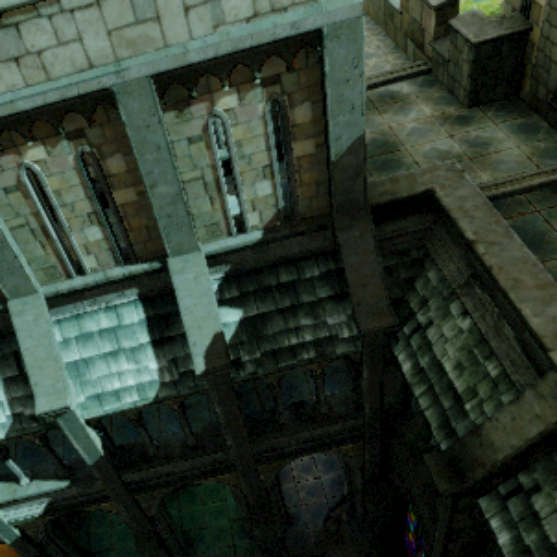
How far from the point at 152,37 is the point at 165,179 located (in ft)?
7.30

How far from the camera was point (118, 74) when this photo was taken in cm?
883

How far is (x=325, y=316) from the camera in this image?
12038 mm

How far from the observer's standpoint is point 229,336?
11.9m

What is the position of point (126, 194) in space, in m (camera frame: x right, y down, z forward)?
(-2.71, -1.42, 10.35)

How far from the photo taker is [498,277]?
9883 millimetres

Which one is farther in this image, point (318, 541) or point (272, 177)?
point (318, 541)

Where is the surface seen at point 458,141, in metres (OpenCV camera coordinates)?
(3.81, -2.87, 13.92)

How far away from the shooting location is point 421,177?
39.7 feet

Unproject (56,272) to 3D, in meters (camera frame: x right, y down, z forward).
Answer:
(-4.30, -0.09, 11.01)

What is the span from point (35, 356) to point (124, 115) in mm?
4904

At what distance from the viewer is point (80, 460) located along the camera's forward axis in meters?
13.5

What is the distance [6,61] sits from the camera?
8353 millimetres

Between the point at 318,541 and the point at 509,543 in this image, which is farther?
the point at 318,541

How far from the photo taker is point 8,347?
11.4 metres

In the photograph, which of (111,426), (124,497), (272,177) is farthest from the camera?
(111,426)

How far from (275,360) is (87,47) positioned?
258 inches

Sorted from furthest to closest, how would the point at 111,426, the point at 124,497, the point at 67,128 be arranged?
1. the point at 111,426
2. the point at 124,497
3. the point at 67,128

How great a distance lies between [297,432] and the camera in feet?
45.2

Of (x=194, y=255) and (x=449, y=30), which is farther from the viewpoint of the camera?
(x=449, y=30)

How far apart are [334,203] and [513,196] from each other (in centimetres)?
370

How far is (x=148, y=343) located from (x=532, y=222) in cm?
763

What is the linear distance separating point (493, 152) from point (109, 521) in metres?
15.7
